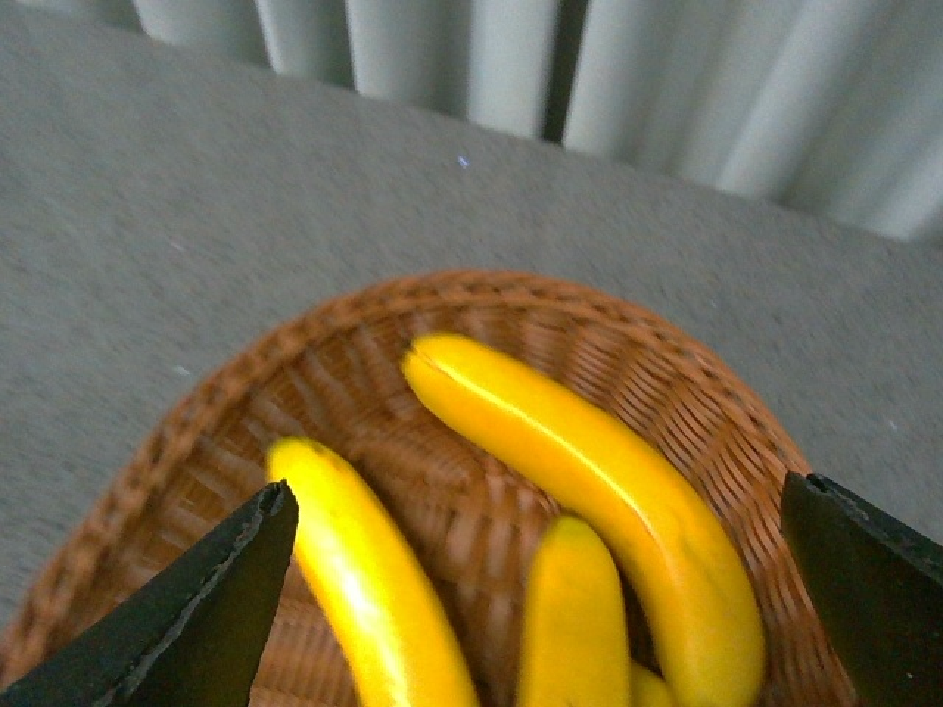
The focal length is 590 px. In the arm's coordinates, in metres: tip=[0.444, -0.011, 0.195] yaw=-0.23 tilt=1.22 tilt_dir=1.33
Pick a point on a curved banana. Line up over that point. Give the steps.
Curved banana: pixel (575, 641)
Going straight down, the gripper lands at: (477, 667)
Offset right in the picture ≈ 0.031 m
Offset up in the picture ≈ 0.005 m
Picture right, in the arm's axes = (cos(yaw), sin(yaw)) = (cos(-0.23), sin(-0.23)) = (0.974, -0.228)
Picture up, in the arm's axes = (-sin(yaw), cos(yaw)) = (0.228, 0.974)
Move = offset right * picture right + offset up * picture up = 0.031 * (0.974, -0.228) + 0.005 * (0.228, 0.974) = (0.031, -0.002) m
Target = tip + move = (0.444, -0.011) + (0.031, -0.002) = (0.475, -0.013) m
Distance to move = sqrt(0.031^2 + (-0.002)^2) = 0.031 m
Lined up already (within 0.02 m)? 0.031 >= 0.02, so no
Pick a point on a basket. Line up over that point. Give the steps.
Basket: pixel (321, 379)
Going straight down, the gripper lands at: (477, 667)
Offset right in the picture ≈ -0.068 m
Offset up in the picture ≈ 0.108 m
Picture right, in the arm's axes = (cos(yaw), sin(yaw)) = (cos(-0.23), sin(-0.23)) = (0.974, -0.228)
Picture up, in the arm's axes = (-sin(yaw), cos(yaw)) = (0.228, 0.974)
Move = offset right * picture right + offset up * picture up = -0.068 * (0.974, -0.228) + 0.108 * (0.228, 0.974) = (-0.042, 0.121) m
Target = tip + move = (0.444, -0.011) + (-0.042, 0.121) = (0.402, 0.110) m
Distance to move = sqrt((-0.042)^2 + 0.121^2) = 0.128 m
Lined up already (within 0.02 m)? 0.128 >= 0.02, so no
